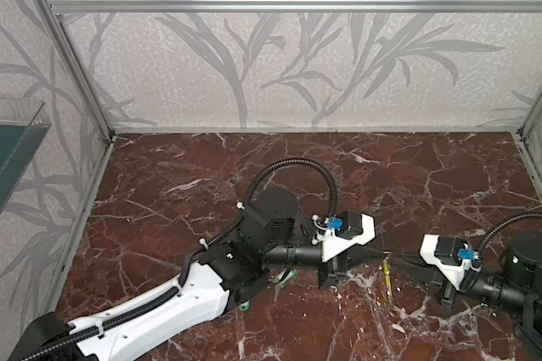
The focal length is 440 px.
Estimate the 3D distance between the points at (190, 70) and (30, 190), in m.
0.460
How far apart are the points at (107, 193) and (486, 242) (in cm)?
89.9
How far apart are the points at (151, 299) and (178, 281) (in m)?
0.037
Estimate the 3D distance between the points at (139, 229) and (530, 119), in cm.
108.0
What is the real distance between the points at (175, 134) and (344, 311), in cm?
67.3
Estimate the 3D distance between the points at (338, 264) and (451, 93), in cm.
76.3
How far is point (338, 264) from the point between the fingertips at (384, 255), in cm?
9.4
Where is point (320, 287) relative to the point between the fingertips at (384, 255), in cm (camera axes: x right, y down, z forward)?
-10.0, 4.3, -2.3
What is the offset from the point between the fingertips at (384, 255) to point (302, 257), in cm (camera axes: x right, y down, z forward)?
-12.7, -0.6, -4.3
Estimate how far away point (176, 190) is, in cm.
111.1
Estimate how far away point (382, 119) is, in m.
1.262
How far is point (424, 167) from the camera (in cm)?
116.5
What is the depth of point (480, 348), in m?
0.865
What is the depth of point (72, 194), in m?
1.122
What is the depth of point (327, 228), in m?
0.592
